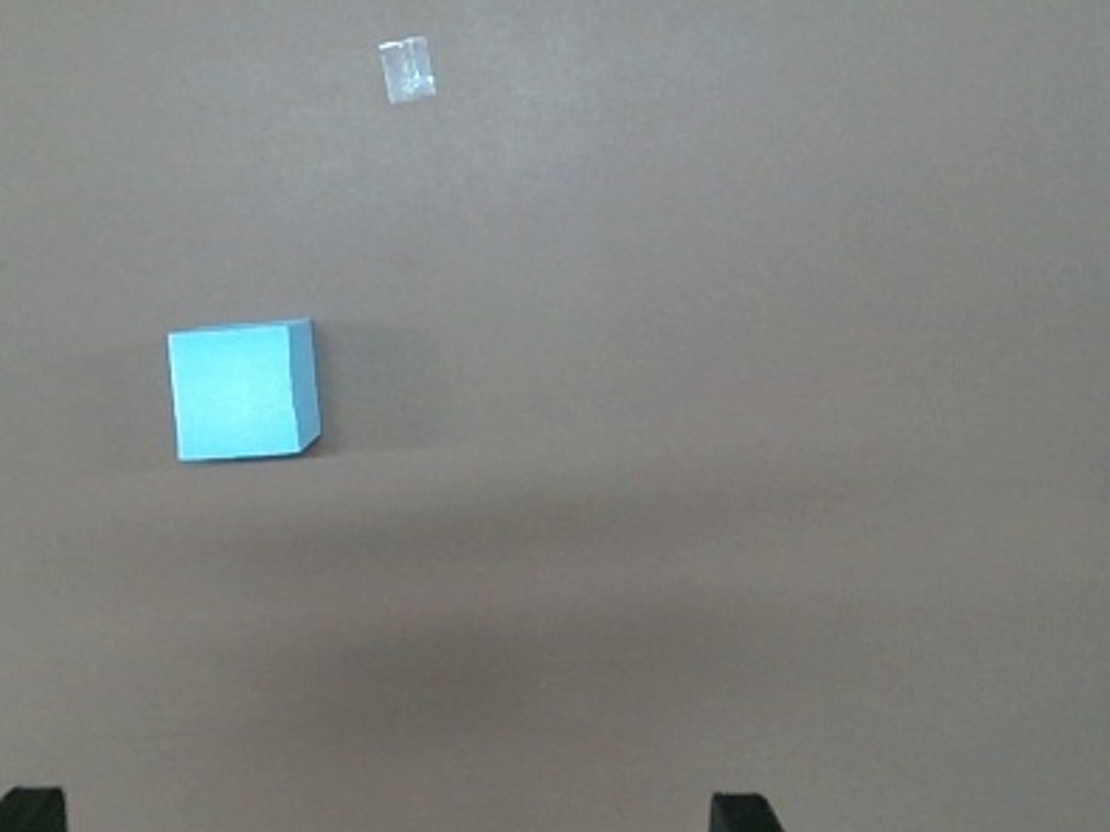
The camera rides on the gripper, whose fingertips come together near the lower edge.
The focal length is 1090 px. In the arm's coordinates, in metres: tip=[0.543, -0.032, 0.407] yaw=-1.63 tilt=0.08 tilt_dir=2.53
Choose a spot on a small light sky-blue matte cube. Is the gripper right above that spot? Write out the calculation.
Small light sky-blue matte cube: at (243, 378)
Spot straight below the gripper: (473, 402)
Error right in the image ≈ -0.105 m
Error up in the image ≈ 0.023 m
Image right, in the arm's axes = (cos(yaw), sin(yaw)) = (cos(-1.63), sin(-1.63)) = (-0.059, -0.998)
Image up, in the arm's axes = (-sin(yaw), cos(yaw)) = (0.998, -0.059)
Move = error right × image right + error up × image up = -0.105 × (-0.059, -0.998) + 0.023 × (0.998, -0.059) = (0.029, 0.103) m
New position = tip + move = (0.543, -0.032) + (0.029, 0.103) = (0.572, 0.071) m
Distance to move = √(0.029² + 0.103²) = 0.107 m
Lined up (within 0.02 m)? 0.107 ≥ 0.02, so no
